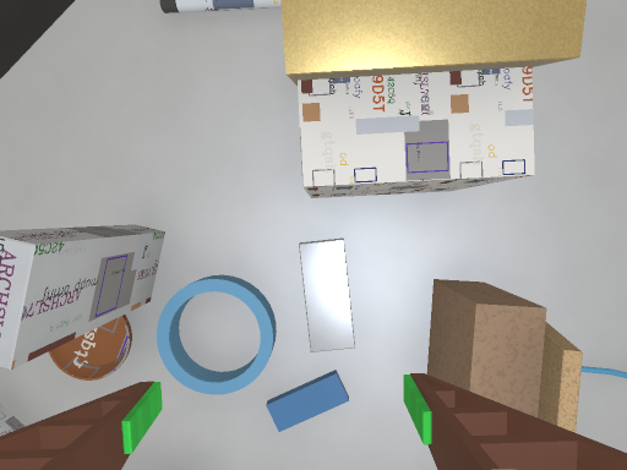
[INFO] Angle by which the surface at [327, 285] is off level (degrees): 0
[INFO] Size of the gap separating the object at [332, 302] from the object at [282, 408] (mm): 22
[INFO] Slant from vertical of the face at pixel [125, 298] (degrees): 0
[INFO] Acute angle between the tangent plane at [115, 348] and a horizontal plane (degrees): 1
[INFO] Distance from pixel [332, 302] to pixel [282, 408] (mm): 103
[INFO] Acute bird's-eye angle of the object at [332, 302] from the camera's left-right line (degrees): 84
